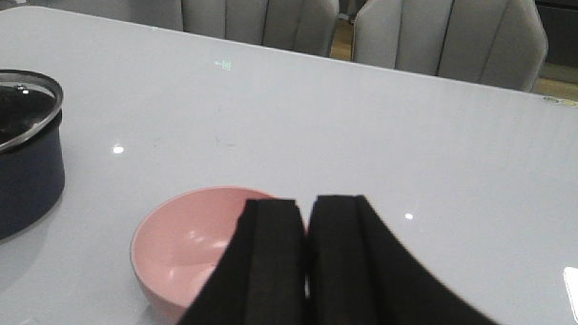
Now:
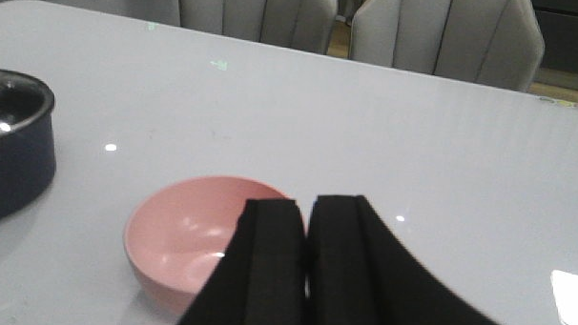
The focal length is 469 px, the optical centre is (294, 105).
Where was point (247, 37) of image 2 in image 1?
[250, 40]
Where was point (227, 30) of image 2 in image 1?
[229, 33]
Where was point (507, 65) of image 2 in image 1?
[511, 63]
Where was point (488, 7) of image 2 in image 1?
[491, 5]
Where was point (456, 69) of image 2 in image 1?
[459, 67]
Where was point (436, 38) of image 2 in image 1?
[439, 37]
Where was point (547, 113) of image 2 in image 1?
[551, 114]
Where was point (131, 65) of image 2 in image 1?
[134, 71]
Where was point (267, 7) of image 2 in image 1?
[269, 8]
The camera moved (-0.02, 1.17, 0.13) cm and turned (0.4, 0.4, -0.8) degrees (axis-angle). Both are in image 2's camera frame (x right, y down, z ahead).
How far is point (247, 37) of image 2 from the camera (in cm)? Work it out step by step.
Match in image 1: (250, 40)
Lens distortion: small
Corrected for the turn = (250, 40) rotated by (-0.4, -0.4, 0.8) degrees = (248, 43)
Parallax in y = 43 - 37 = 6 px, too small to triangulate
Depth ~ 145.8 cm
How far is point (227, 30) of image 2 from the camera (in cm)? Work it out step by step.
Match in image 1: (229, 33)
Lens distortion: small
Corrected for the turn = (229, 33) rotated by (-0.4, -0.4, 0.8) degrees = (227, 35)
Parallax in y = 35 - 30 = 5 px, too small to triangulate
Depth ~ 145.2 cm
